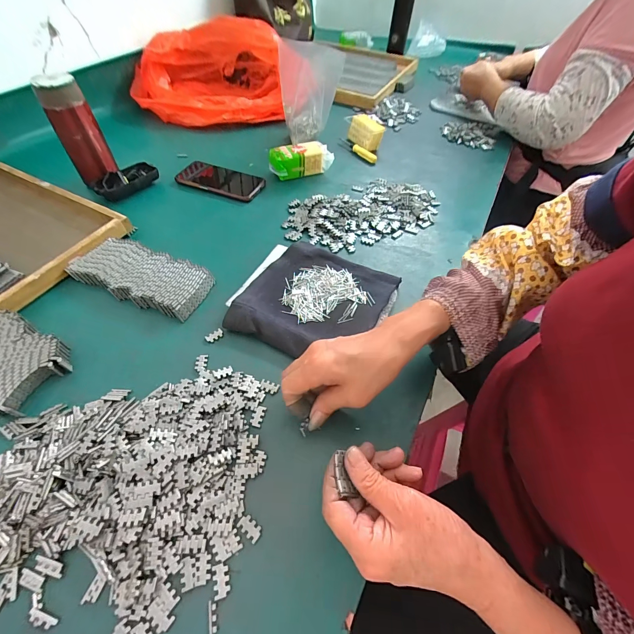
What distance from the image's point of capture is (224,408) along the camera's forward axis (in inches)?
12.79

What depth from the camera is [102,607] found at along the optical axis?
0.782ft

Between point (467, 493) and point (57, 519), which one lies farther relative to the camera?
point (467, 493)

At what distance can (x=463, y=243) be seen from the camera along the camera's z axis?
0.513 meters

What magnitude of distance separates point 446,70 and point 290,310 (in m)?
1.022

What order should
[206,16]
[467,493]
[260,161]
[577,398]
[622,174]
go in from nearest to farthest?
1. [577,398]
2. [622,174]
3. [467,493]
4. [260,161]
5. [206,16]

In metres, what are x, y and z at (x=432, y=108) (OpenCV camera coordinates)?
(0.297, -0.539, 0.796)

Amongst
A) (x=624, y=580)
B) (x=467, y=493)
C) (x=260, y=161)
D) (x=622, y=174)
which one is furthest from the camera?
(x=260, y=161)

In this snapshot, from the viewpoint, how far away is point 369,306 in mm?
414

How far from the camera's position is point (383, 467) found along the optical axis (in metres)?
0.272

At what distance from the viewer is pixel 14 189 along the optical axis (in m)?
0.532

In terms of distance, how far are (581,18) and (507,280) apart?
69.6 centimetres

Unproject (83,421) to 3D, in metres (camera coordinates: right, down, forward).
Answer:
(-0.237, 0.106, 0.312)

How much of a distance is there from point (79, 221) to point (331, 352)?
0.494m

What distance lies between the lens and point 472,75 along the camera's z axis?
2.498 feet

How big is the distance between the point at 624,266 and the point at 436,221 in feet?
1.162

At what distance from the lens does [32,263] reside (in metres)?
0.443

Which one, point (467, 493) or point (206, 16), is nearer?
point (467, 493)

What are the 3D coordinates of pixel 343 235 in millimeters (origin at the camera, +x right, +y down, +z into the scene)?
(44, -134, 506)

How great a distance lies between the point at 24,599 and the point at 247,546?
0.559ft

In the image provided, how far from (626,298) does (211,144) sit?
2.398ft

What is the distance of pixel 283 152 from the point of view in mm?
581

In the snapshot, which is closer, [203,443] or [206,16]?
[203,443]
